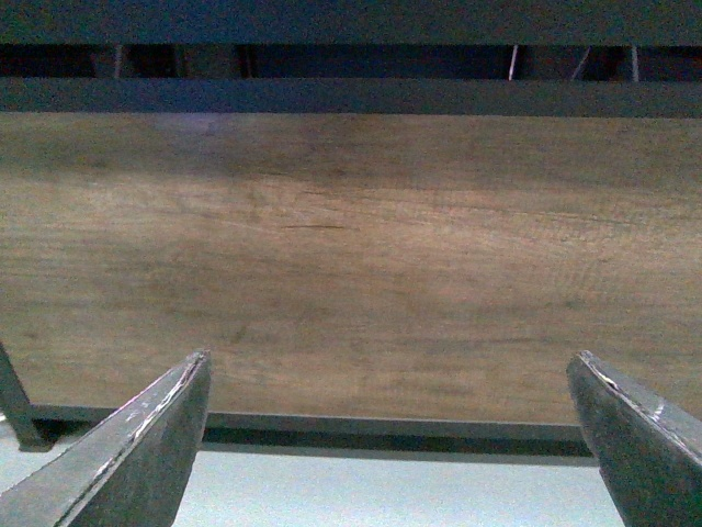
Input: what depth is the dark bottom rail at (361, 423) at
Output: 0.602m
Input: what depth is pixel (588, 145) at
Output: 0.387m
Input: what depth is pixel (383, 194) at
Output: 0.418m
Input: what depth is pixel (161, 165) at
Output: 0.412m
